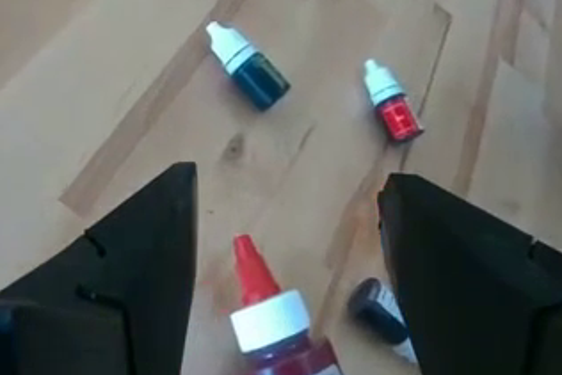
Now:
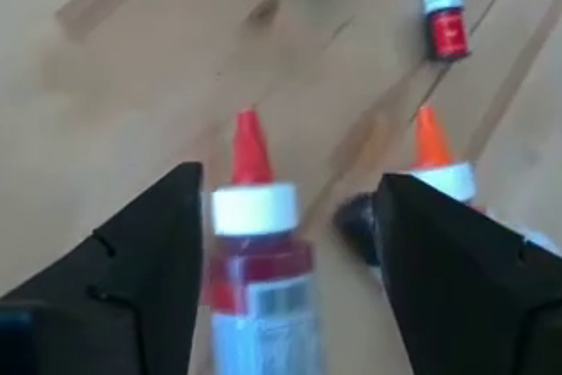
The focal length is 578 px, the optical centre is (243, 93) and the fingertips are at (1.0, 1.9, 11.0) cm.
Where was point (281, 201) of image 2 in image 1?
[292, 307]
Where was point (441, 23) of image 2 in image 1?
[390, 112]
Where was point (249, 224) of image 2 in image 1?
[268, 336]
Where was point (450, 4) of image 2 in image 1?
[392, 93]
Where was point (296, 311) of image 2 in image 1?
out of view
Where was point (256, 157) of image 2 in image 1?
[260, 275]
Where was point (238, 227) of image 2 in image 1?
[259, 341]
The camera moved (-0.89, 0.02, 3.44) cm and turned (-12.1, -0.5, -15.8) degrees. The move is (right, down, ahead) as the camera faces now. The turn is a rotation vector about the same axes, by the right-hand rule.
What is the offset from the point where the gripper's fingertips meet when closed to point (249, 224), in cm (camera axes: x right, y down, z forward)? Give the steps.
Same point in image 1: (268, 336)
Lens distortion: small
Without the rotation = (268, 336) rotated by (12.1, 0.5, 15.8) degrees = (224, 202)
Parallax in x = 224 − 249 = -25 px
Pixels from centre = 224 − 243 = -19 px
Depth = (focal length × move right − pixels from centre × move ahead) / parallax = (578 × (-0.89) − (-19) × 3.44) / (-25) = (-514.42 − (-65.36)) / (-25) = -449.06 / (-25) = 18.0 cm
Right of the camera = (x − centre x) × depth / focal length = (249 − 243) × 18.0 / 578 = 0.2 cm
Down from the camera = (y − centre y) × depth / focal length = (224 − 93) × 18.0 / 578 = 4.1 cm
Offset = (right, down, depth) − fingertips = (0.2, 4.1, 18.0) − (1.0, 1.9, 11.0) = (-0.8, 2.2, 7.0) cm
Between the fingers? no
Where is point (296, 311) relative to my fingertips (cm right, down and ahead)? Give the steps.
Same point in image 1: out of view, so can't triangulate
Depth by eye ≈ 16.5 cm
Right of the camera = (x − centre x) × depth / focal length = (296 − 243) × 16.5 / 578 = 1.5 cm
Down from the camera = (y − centre y) × depth / focal length = (311 − 93) × 16.5 / 578 = 6.2 cm
Offset = (right, down, depth) − fingertips = (1.5, 6.2, 16.5) − (1.0, 1.9, 11.0) = (0.5, 4.3, 5.5) cm
Between the fingers? no
